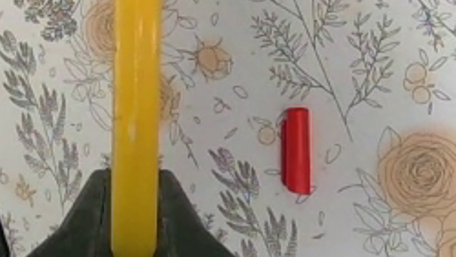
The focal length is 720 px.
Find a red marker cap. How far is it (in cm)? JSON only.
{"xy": [298, 154], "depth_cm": 34.8}
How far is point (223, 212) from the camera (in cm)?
37.2
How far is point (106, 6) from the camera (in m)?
0.390
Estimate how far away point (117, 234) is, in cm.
10.3
